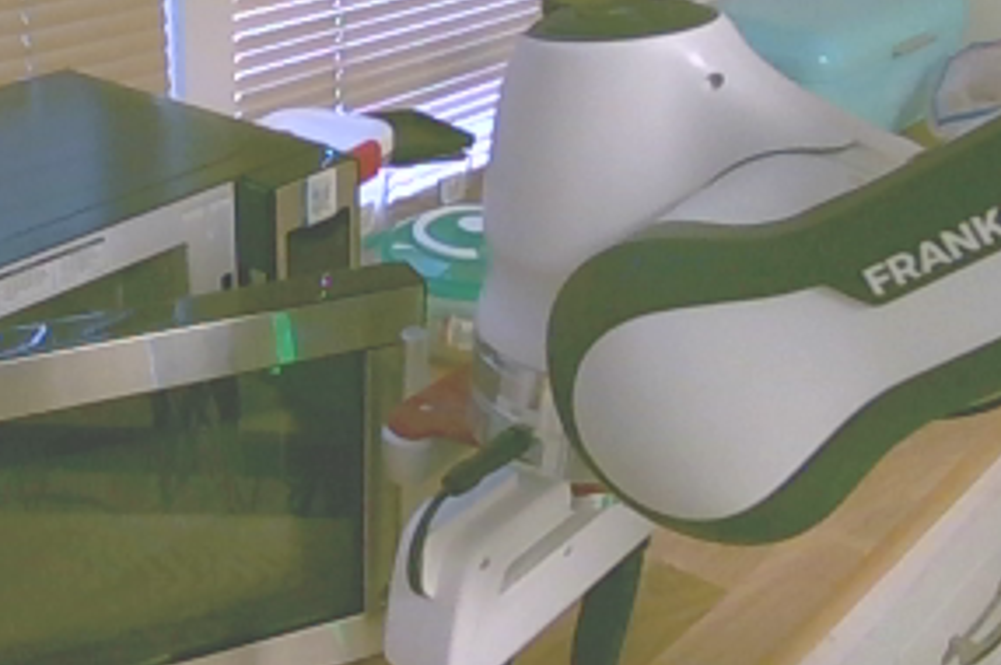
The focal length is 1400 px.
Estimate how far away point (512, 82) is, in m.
0.505
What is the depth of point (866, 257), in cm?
36.1
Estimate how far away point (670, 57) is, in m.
0.470
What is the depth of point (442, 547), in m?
0.519
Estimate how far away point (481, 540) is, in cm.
51.5
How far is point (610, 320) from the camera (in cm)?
40.5
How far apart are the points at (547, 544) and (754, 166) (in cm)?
17.6
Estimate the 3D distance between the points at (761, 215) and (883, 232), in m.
0.055
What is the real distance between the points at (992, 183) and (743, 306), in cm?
6.9
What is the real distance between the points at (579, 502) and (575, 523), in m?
0.019
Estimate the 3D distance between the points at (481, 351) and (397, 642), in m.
0.117
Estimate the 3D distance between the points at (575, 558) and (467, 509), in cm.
7.8
